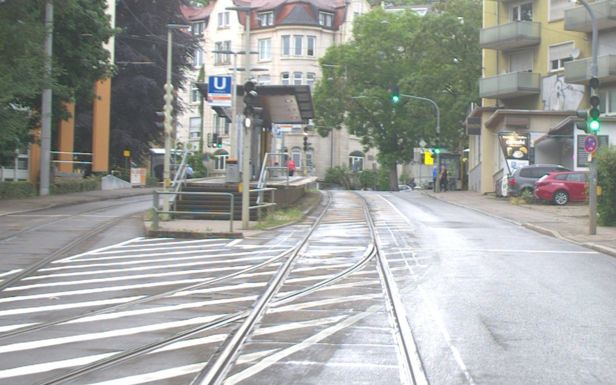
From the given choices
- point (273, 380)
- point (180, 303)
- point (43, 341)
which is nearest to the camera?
point (273, 380)

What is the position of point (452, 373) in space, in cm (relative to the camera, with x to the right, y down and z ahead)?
(107, 133, 1191)

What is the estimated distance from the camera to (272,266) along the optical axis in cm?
2399

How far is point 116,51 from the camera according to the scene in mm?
68420

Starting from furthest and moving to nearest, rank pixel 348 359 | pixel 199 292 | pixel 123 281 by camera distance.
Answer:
pixel 123 281 → pixel 199 292 → pixel 348 359

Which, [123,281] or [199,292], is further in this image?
[123,281]

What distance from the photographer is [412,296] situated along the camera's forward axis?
19243 mm

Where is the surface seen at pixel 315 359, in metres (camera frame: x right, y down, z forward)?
(0.06, 1.31, 12.73)

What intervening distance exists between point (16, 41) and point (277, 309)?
1478 inches

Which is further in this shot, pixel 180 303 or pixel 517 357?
pixel 180 303

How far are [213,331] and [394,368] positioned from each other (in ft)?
10.1

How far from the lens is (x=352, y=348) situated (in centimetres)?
1378

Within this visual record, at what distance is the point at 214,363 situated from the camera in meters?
12.3

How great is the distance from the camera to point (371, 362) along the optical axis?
12.3 metres

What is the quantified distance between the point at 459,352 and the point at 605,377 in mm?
1533

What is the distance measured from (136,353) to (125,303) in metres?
4.58

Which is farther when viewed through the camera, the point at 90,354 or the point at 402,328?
the point at 402,328

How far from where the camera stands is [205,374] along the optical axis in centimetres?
1164

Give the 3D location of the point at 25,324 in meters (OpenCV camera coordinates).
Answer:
(-2.63, 1.23, 15.12)

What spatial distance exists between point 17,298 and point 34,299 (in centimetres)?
20

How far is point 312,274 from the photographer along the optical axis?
22.6 m

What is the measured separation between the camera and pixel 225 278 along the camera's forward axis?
21.3m

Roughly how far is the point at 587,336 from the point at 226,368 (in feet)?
14.1
